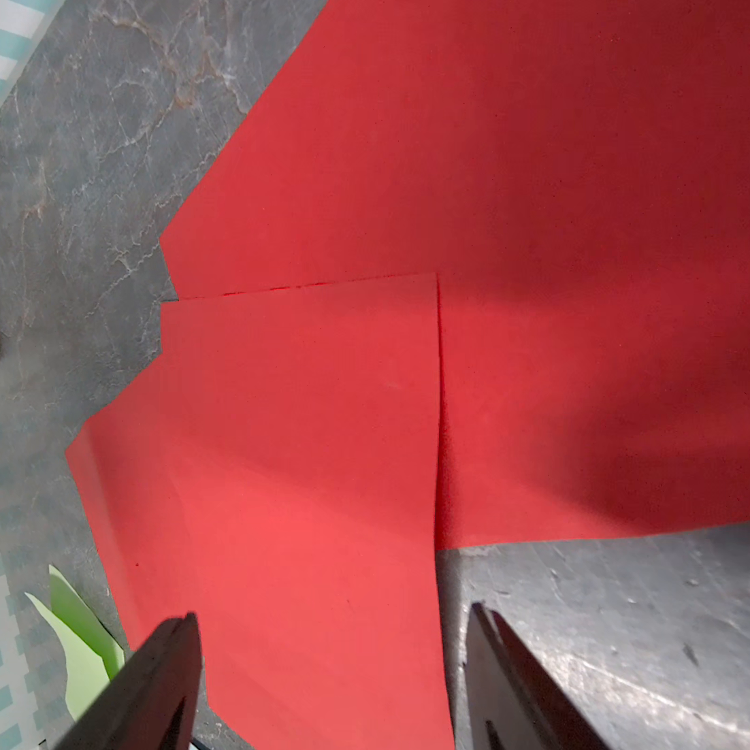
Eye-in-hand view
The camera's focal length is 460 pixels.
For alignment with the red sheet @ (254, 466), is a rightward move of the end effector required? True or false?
false
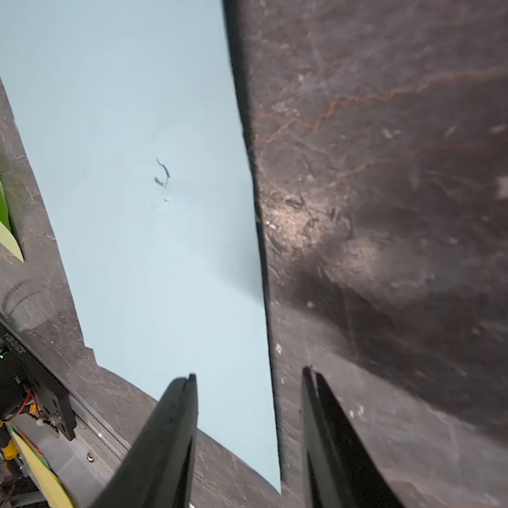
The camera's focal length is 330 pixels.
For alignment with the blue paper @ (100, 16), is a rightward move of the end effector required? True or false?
false
